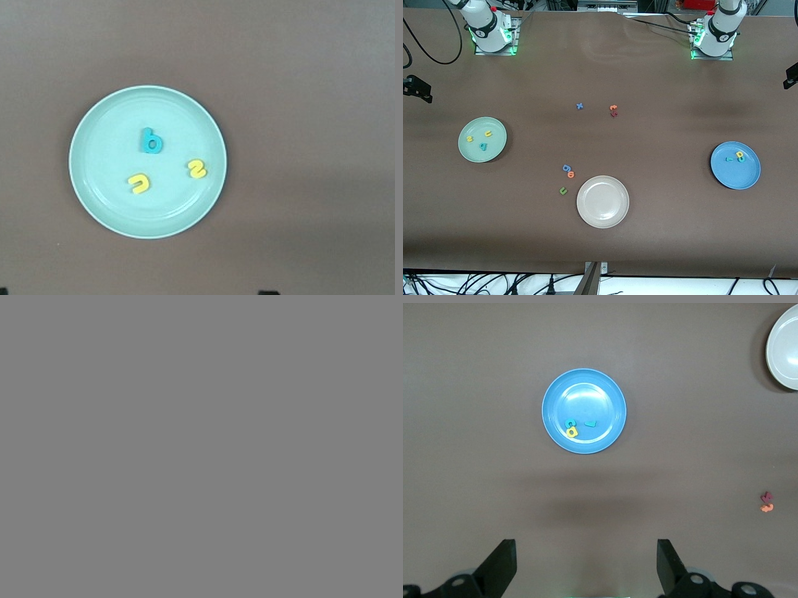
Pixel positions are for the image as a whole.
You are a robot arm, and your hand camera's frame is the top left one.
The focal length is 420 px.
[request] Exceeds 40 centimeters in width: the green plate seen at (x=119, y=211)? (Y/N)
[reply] N
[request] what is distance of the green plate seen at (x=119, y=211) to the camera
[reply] 22.0 inches
